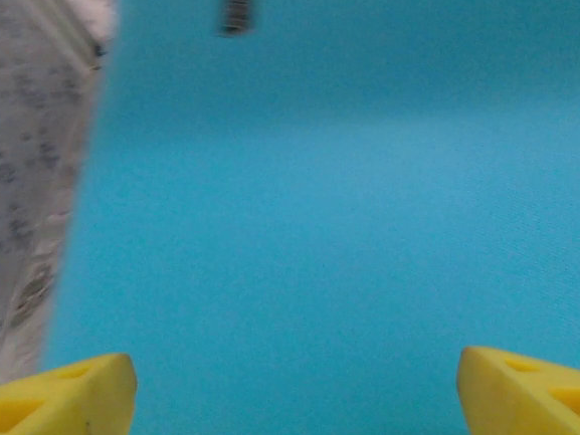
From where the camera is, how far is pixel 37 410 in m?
0.064

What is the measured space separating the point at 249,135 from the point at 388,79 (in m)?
0.060

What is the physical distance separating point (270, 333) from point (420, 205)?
0.069 metres

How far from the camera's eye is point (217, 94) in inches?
6.83

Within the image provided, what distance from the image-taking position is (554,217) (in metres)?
0.127

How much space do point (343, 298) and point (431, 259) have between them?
3.2 cm

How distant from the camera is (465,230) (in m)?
0.132

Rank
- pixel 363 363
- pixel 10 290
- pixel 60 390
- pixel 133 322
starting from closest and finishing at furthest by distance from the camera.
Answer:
pixel 60 390
pixel 363 363
pixel 133 322
pixel 10 290

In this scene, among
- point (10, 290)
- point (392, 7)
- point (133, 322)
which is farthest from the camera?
point (10, 290)

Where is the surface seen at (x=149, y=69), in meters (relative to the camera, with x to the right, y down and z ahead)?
(-0.067, -0.070, 0.186)

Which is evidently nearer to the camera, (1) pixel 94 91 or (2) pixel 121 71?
(2) pixel 121 71

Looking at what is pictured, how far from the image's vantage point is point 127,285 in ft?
0.505

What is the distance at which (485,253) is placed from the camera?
0.128 metres

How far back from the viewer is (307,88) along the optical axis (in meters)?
0.165

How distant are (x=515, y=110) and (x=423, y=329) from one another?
0.281 ft

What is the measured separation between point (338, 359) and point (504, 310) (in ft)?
0.177

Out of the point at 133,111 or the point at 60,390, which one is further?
the point at 133,111

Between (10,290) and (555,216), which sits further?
(10,290)

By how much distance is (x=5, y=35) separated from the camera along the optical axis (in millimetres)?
475

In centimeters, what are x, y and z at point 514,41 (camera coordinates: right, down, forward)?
(8.7, -6.8, 15.3)

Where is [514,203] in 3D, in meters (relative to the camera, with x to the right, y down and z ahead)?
(0.075, -0.005, 0.131)

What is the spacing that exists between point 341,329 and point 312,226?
0.038 meters

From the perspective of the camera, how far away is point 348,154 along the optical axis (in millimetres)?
151
